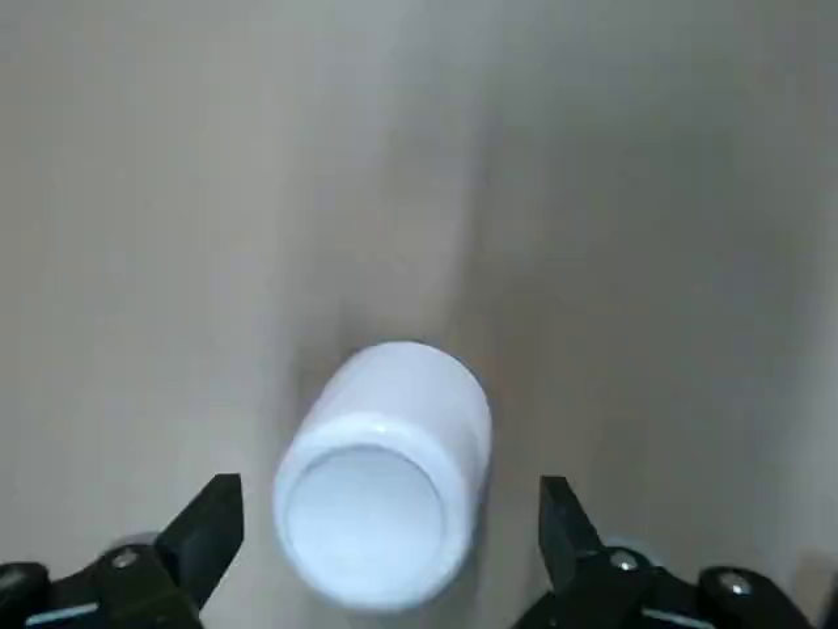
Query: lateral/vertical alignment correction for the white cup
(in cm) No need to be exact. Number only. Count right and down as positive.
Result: 0, -1
